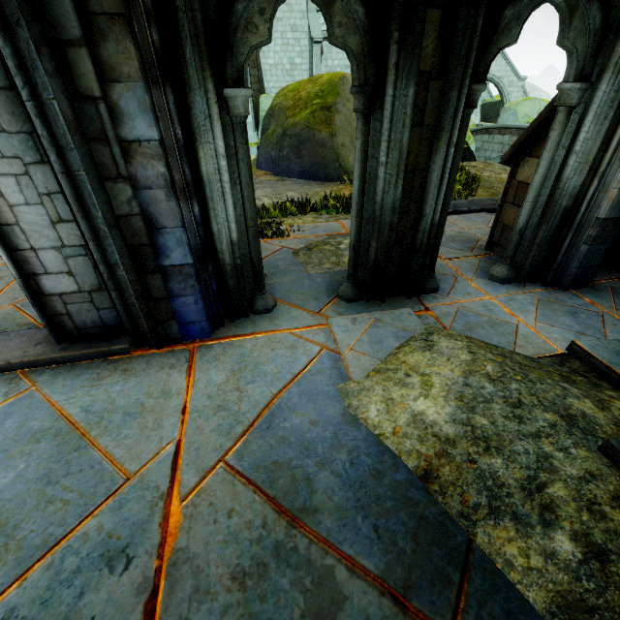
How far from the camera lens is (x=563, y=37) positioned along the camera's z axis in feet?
9.32

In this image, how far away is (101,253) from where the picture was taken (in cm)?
266

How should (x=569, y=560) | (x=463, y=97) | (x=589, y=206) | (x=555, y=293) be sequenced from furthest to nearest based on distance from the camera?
(x=555, y=293) > (x=589, y=206) > (x=463, y=97) > (x=569, y=560)

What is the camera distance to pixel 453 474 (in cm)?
205

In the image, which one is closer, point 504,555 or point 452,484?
point 504,555

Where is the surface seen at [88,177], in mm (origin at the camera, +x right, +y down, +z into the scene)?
(-1619, -967, 2268)

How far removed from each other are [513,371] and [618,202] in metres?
2.58

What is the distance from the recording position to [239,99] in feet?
8.38

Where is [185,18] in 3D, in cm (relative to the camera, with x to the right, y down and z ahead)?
(-87, -203, 216)

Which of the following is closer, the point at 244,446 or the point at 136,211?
the point at 244,446

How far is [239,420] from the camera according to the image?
2.51 metres

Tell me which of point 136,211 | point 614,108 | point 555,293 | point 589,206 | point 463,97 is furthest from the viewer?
point 555,293

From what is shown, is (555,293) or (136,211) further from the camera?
(555,293)

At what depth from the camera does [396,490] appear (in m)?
2.04

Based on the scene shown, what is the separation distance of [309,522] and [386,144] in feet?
10.2

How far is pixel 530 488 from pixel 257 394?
2011 millimetres

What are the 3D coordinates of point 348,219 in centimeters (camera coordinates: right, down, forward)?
(80, -189, 647)

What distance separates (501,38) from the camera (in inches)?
108

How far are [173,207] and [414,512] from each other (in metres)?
2.84

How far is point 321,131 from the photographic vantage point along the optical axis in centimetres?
1123

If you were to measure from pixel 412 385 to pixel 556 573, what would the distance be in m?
1.31

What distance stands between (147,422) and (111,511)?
2.12 ft

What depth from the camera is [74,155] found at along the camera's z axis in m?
2.22
